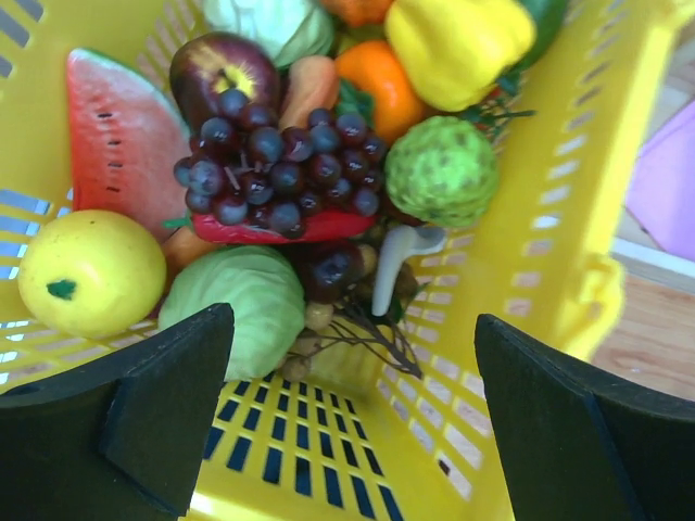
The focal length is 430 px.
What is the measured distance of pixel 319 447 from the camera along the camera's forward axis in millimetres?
247

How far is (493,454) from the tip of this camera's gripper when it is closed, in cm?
10.4

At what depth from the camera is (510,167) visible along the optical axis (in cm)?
29.3

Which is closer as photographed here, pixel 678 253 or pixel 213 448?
pixel 213 448

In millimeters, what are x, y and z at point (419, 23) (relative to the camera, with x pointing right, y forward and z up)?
(41, 265, 152)

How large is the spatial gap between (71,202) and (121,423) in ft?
0.860

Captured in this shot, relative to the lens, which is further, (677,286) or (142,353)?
(677,286)

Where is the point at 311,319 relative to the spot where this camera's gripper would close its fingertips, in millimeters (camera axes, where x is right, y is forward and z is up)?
(-32, 174, -24)

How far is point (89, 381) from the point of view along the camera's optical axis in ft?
0.257

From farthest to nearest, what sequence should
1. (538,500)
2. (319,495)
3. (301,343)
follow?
(301,343) > (319,495) > (538,500)

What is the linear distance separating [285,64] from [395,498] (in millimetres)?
295

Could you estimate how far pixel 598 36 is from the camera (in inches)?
9.71

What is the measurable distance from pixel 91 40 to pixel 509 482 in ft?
1.023

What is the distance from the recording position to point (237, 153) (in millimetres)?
258

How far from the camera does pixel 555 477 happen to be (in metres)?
0.087

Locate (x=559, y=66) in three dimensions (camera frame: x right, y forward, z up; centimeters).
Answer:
(13.7, 27.9, 13.2)

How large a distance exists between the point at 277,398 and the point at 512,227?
7.74 inches

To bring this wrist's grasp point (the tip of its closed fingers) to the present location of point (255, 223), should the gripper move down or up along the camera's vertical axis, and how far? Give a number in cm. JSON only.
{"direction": "up", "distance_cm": 4.4}

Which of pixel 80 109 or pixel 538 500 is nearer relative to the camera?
pixel 538 500

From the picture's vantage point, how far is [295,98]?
300 mm

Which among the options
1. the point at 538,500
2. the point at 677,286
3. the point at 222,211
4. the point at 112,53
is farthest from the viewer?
the point at 677,286

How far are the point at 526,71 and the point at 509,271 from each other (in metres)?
0.184

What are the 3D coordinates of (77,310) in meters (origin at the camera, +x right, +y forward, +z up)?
(-0.159, 0.241, -0.027)

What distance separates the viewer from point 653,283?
44.8cm

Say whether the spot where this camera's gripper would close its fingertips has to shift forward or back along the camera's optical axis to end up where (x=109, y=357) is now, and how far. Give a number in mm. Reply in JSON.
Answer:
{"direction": "back", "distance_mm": 55}

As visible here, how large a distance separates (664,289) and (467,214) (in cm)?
30.7

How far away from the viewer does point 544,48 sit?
29.7 centimetres
